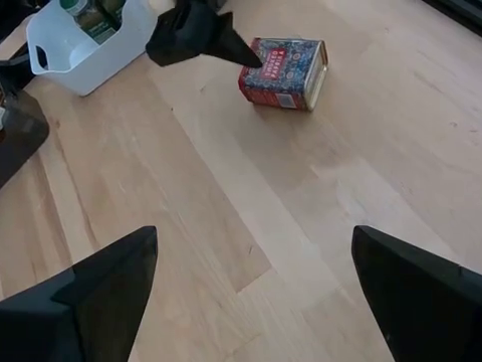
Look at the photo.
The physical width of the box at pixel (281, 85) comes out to 8.9 cm.
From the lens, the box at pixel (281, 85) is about 33.8 cm away.
